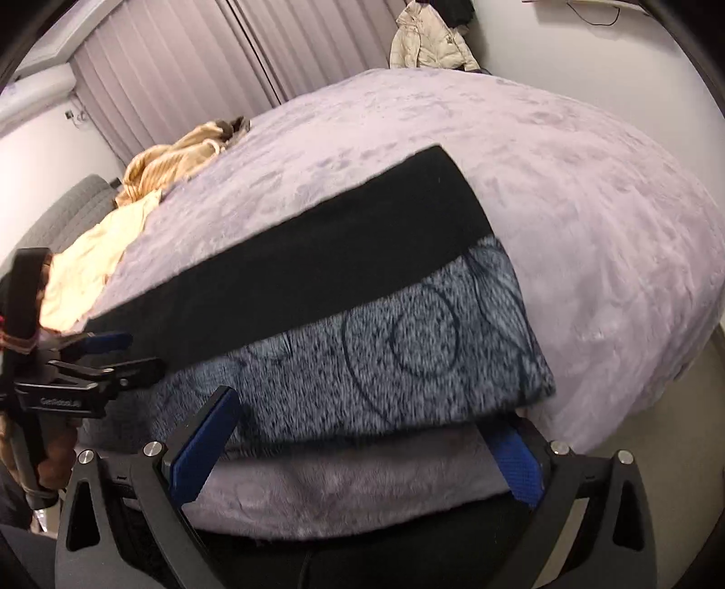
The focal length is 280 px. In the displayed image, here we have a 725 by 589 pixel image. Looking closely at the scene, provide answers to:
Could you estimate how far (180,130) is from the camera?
142.7 centimetres

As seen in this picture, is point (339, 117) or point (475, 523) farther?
point (339, 117)

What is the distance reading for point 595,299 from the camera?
0.09m

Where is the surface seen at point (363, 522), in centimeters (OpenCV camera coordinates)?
(0.3, 8.6, 8.7)

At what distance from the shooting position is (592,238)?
0.329 feet

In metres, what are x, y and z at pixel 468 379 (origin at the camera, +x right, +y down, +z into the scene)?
(0.037, 0.023, 0.083)

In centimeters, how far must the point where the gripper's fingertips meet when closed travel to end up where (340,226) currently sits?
8.1

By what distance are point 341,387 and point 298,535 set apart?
0.244ft

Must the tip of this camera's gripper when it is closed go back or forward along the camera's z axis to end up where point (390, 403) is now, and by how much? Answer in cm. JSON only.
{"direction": "back", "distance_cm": 3.8}

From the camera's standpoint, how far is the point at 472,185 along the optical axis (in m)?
0.15

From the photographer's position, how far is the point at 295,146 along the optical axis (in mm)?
371

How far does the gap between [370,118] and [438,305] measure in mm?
356

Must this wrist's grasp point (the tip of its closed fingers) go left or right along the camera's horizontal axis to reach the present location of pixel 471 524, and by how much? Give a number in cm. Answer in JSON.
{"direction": "right", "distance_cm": 4.2}

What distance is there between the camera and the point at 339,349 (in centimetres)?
10.6

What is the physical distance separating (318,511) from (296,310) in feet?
0.30

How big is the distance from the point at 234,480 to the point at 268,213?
0.22 m

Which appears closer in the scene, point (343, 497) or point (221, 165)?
point (343, 497)

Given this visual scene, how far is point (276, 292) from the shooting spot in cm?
13.8

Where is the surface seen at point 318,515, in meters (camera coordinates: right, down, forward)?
(-0.016, 0.087, 0.092)

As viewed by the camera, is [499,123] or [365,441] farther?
[499,123]

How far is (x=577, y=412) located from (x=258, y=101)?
2.10 m

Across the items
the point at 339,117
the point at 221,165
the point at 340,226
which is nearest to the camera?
the point at 340,226

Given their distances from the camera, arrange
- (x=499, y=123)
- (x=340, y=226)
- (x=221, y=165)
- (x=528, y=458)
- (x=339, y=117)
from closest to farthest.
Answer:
(x=528, y=458) < (x=340, y=226) < (x=499, y=123) < (x=339, y=117) < (x=221, y=165)

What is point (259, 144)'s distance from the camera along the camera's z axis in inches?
19.82

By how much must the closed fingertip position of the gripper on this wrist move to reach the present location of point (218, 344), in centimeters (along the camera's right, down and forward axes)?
(-7.6, -1.7, 0.8)

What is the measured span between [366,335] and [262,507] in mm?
93

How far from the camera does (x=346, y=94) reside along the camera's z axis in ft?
2.00
